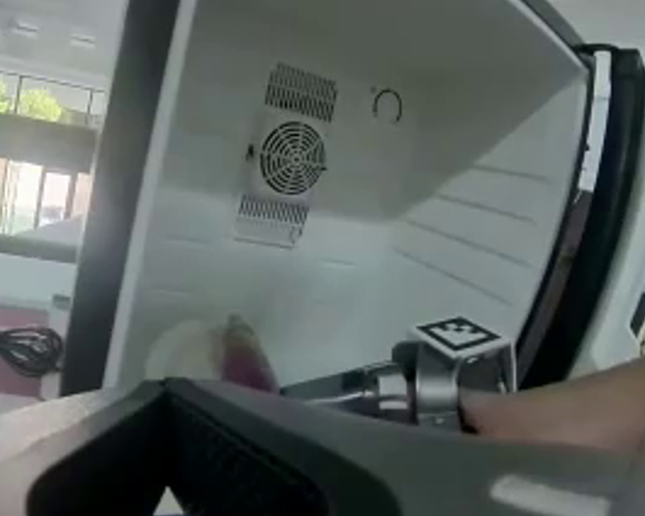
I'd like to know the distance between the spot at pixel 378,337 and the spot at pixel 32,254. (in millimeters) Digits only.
604

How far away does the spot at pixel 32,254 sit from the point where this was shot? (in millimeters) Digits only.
531

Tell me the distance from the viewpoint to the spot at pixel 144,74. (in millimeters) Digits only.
131

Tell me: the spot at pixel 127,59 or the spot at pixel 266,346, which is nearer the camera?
spot at pixel 127,59

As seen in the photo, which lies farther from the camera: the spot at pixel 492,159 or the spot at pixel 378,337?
spot at pixel 378,337

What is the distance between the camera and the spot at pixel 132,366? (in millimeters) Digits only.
387

